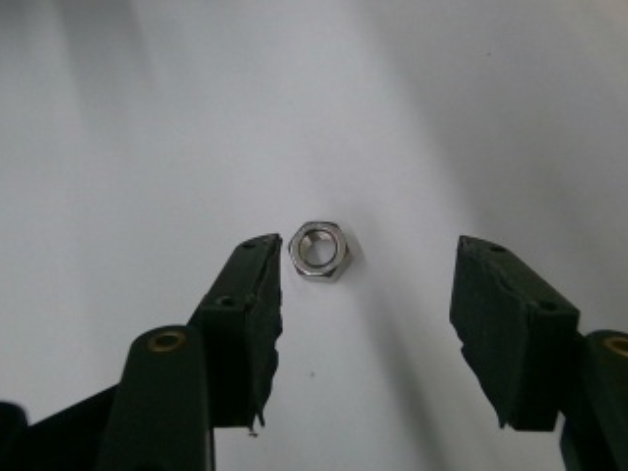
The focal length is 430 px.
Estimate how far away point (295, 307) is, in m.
0.162
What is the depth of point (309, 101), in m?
0.190
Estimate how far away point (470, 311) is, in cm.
9.3
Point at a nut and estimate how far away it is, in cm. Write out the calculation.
Pixel: (318, 269)
Edges: (289, 252), (348, 252)
Size in the image = 348 - 289 = 59 px
Actual size: about 2.2 cm
Depth = focal length * actual size / size in the image = 430 * 2.2 / 59 = 16.0 cm
